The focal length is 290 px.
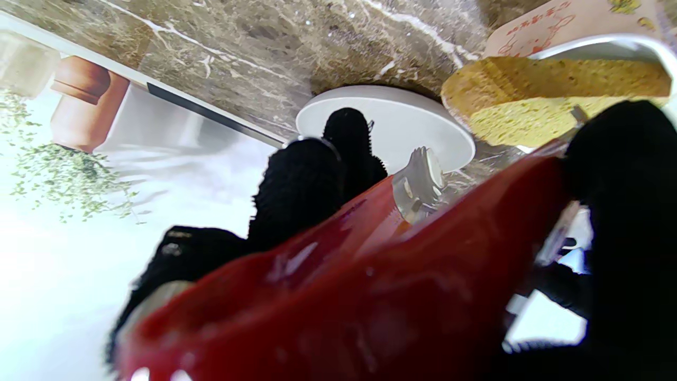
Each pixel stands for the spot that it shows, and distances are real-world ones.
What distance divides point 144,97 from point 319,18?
0.478 metres

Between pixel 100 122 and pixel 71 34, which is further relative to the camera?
pixel 100 122

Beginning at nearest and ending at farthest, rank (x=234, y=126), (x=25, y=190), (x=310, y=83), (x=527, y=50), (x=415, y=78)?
(x=527, y=50)
(x=415, y=78)
(x=310, y=83)
(x=25, y=190)
(x=234, y=126)

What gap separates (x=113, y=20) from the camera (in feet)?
1.180

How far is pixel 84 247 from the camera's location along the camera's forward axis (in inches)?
20.31

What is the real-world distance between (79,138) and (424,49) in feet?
1.971

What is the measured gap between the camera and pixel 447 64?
28.0 cm

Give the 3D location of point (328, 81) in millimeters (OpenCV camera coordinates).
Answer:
(-1, -137, 368)

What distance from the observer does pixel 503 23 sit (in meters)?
0.222

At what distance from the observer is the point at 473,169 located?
0.509 m

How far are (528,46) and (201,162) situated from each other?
609 mm

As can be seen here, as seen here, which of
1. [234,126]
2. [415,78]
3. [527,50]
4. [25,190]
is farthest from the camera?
[234,126]

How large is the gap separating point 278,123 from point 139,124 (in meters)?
0.284

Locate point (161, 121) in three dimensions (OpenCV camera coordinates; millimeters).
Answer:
(-347, -139, 595)

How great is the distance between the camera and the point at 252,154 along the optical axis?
0.695 metres

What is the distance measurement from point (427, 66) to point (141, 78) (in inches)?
19.85

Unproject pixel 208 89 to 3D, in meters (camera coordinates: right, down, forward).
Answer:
(-0.205, -0.170, 0.488)

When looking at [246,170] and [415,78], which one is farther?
[246,170]

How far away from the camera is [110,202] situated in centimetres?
54.3

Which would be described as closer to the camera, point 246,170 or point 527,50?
point 527,50

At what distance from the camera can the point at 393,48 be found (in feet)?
0.921

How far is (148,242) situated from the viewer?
571 millimetres

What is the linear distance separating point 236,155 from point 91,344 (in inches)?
17.43
